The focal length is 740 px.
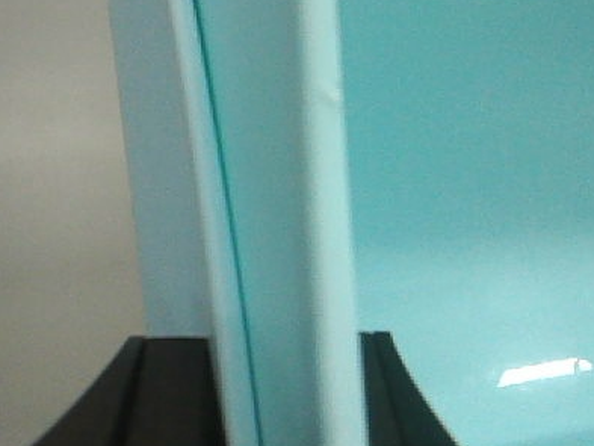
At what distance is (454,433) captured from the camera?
236mm

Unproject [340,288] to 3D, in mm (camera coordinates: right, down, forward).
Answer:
(4, 6, 76)

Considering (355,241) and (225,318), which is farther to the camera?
(355,241)

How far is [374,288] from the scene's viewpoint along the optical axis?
0.235 metres

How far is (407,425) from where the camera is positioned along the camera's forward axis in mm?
84

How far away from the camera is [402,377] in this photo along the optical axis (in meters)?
0.094

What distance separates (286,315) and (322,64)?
29 mm

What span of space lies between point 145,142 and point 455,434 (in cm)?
12.7

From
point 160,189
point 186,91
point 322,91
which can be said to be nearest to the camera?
point 322,91

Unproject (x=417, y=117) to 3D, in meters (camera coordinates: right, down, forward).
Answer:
(0.036, -0.032, 0.224)

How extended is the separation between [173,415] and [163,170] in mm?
86

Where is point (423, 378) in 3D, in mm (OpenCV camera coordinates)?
(38, 46, 232)

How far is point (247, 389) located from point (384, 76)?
145mm

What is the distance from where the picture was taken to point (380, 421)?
0.084 metres

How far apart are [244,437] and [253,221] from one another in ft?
0.085

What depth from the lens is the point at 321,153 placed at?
0.075m

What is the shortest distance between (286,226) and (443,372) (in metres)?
0.162

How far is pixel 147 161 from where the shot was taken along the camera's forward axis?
0.208 metres

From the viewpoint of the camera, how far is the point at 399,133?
0.745ft

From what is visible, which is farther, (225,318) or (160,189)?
(160,189)

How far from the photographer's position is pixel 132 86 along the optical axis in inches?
8.98

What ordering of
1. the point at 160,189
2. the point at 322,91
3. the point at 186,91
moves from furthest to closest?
1. the point at 160,189
2. the point at 186,91
3. the point at 322,91

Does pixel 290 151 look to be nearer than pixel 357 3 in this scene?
Yes
